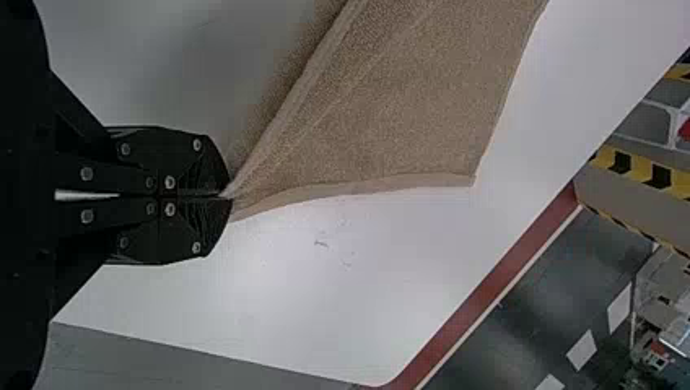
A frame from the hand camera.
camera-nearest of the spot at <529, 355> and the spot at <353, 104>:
spot at <353, 104>
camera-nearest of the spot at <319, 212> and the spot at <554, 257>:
spot at <319, 212>
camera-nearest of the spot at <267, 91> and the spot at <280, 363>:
spot at <267, 91>
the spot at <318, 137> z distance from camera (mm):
261
